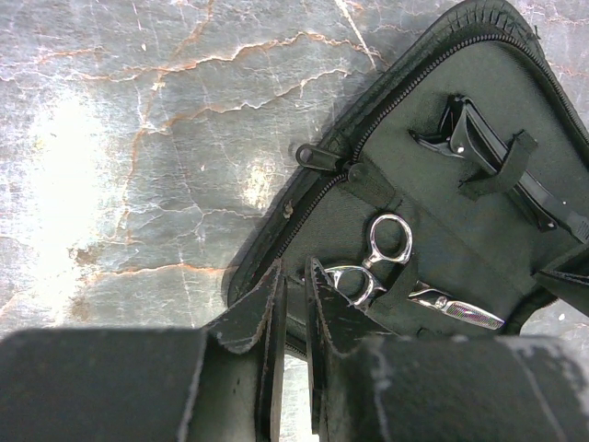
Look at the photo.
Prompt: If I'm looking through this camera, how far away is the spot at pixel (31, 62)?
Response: 125 millimetres

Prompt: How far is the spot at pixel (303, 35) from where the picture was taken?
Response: 159 millimetres

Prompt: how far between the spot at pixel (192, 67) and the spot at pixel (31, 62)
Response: 55 millimetres

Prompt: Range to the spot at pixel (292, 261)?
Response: 183 millimetres

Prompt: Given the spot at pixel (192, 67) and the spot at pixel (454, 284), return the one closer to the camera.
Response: the spot at pixel (192, 67)

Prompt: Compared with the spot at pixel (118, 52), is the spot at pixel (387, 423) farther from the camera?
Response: no

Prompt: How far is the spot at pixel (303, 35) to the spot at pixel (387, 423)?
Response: 159 millimetres

